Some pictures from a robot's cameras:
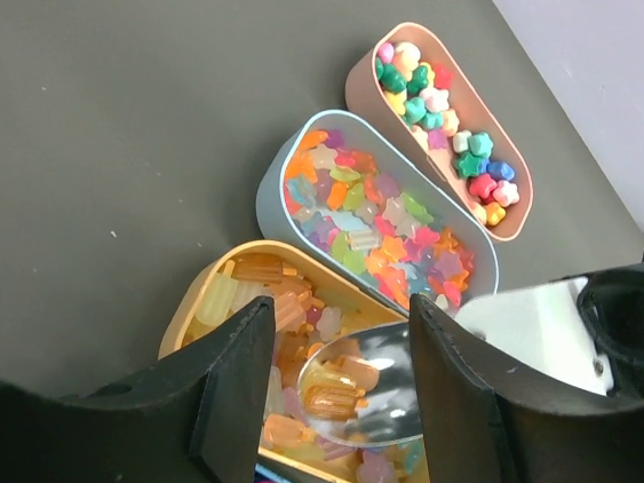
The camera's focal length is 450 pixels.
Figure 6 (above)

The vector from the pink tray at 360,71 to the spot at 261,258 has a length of 166 mm.
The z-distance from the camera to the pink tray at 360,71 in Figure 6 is 328 mm.
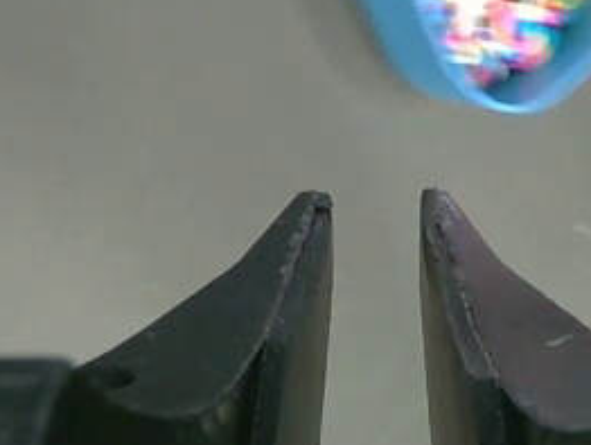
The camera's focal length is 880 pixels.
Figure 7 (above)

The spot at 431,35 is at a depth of 274 mm.
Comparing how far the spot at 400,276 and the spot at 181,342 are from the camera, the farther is the spot at 400,276.
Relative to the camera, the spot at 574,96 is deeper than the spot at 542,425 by 324 mm.
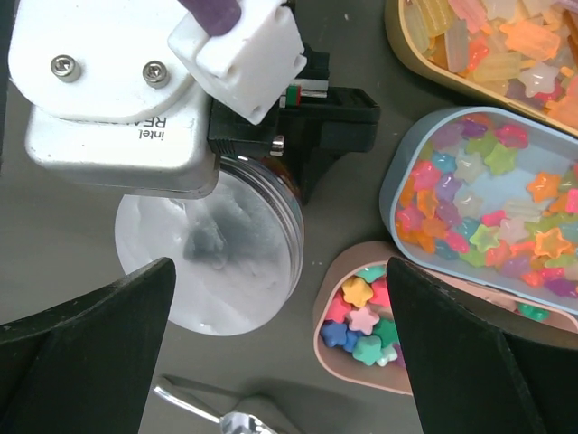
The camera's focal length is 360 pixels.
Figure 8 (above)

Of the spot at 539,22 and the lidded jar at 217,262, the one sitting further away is the spot at 539,22.
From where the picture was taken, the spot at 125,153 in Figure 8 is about 81 mm away.
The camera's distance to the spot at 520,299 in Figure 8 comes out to 239 mm.
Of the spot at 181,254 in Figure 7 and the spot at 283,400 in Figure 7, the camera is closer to the spot at 283,400 in Figure 7.
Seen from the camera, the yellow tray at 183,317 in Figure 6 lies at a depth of 222 mm.
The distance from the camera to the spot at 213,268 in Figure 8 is 150 mm.
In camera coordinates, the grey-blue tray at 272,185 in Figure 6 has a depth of 260 mm.
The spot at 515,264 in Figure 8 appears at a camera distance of 254 mm.
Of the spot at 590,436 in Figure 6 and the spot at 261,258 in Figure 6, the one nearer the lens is the spot at 590,436 in Figure 6.
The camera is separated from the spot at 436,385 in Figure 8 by 103 mm.
